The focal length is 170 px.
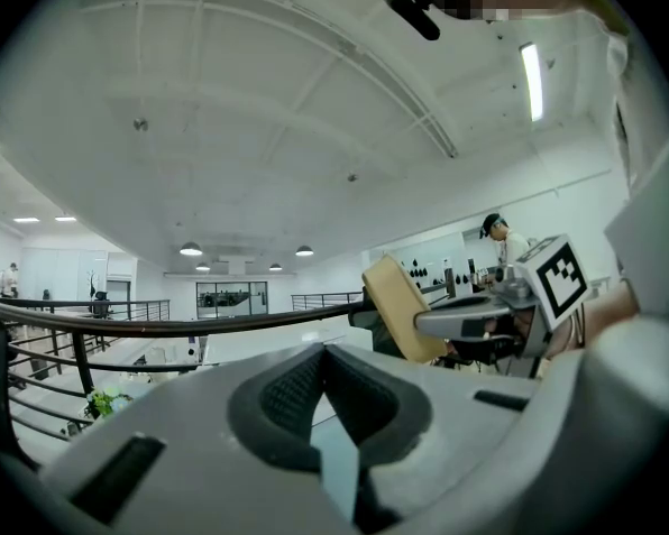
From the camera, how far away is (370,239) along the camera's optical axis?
13.773 feet

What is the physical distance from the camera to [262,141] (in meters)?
2.17

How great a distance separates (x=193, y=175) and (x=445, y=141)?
4.58 metres

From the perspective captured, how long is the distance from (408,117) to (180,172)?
403.5 cm

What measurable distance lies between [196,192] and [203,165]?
2.558 feet

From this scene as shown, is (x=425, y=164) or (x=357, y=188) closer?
(x=425, y=164)

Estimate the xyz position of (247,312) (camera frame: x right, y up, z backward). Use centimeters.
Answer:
(-313.9, -165.8, -563.6)

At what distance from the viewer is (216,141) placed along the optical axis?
1897mm

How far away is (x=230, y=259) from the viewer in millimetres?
5348

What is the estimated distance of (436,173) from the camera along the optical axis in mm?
2901

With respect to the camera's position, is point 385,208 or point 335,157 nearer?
point 335,157

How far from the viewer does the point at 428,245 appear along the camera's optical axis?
4719 millimetres

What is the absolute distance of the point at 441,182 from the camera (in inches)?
112.81

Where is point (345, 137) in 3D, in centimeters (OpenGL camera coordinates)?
(19.1, 214.5, -235.6)

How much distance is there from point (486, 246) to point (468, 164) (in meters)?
2.58

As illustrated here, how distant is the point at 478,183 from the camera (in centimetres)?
236.4

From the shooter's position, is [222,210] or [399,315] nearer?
[399,315]

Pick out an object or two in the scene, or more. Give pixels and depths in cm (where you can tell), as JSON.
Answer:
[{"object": "black railing", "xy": [139, 324]}, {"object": "ceiling", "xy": [306, 109], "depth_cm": 179.3}]
